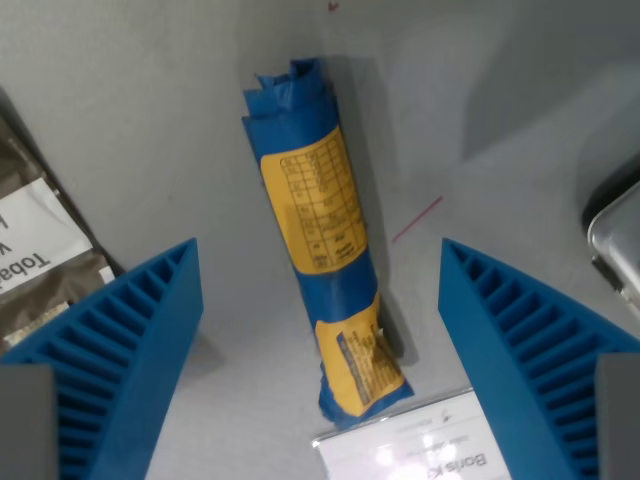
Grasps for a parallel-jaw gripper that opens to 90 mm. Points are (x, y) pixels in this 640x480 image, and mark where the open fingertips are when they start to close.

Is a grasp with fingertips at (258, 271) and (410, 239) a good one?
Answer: Yes

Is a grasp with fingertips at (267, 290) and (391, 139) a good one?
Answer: Yes

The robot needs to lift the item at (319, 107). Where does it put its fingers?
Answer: [[271, 264], [394, 233]]

